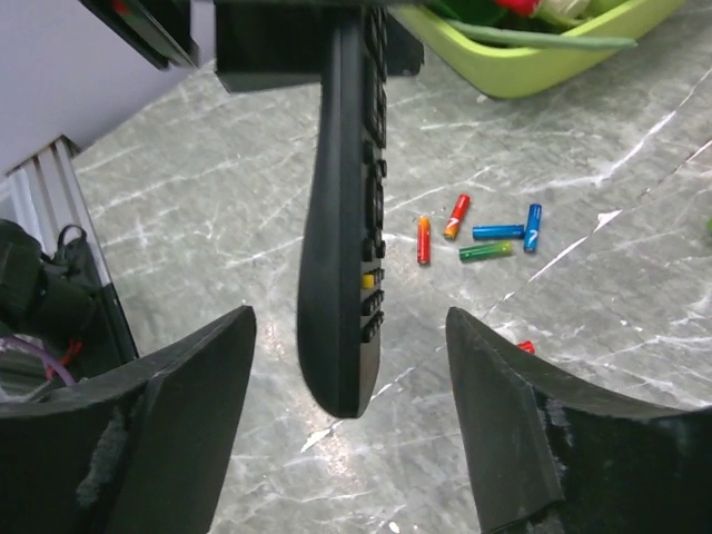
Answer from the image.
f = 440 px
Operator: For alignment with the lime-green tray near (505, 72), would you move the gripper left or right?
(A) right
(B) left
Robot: (A)
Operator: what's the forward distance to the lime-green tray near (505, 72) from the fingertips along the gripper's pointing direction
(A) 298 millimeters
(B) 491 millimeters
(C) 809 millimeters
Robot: (A)
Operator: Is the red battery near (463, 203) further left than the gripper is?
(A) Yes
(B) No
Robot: (B)
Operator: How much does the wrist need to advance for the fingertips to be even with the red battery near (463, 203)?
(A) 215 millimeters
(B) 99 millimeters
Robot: (A)
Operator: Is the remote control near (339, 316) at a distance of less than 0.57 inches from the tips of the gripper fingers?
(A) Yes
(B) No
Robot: (B)
